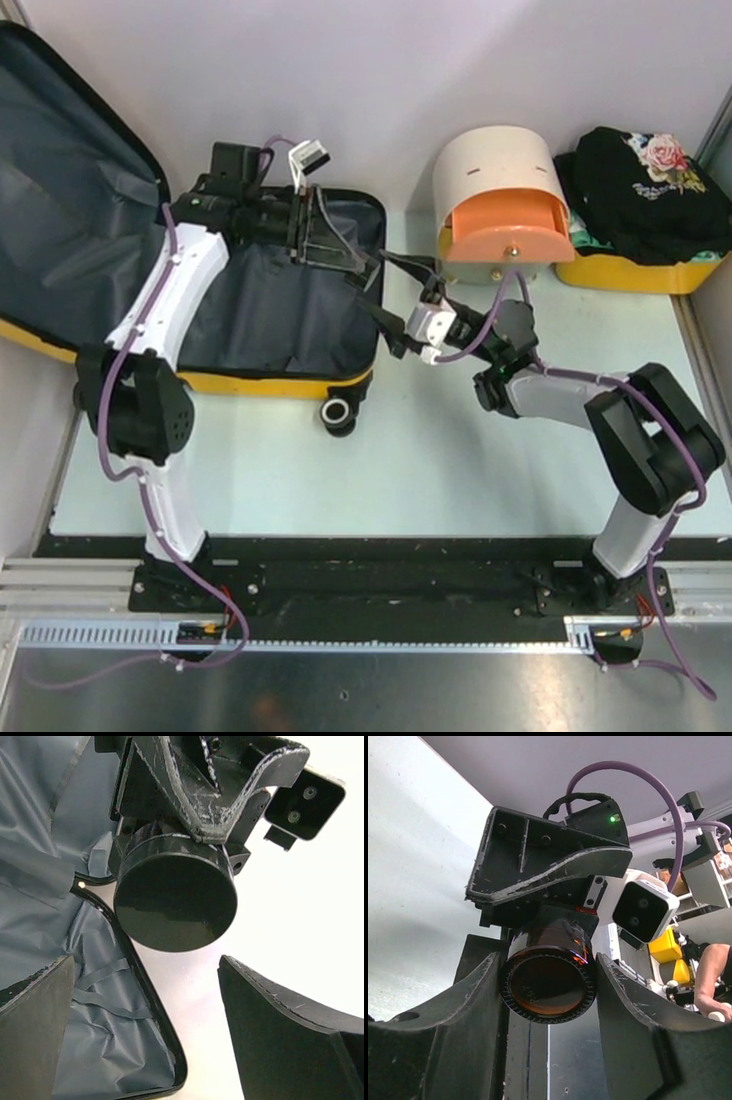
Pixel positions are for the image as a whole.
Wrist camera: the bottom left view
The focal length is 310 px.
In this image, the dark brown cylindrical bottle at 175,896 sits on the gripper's right.
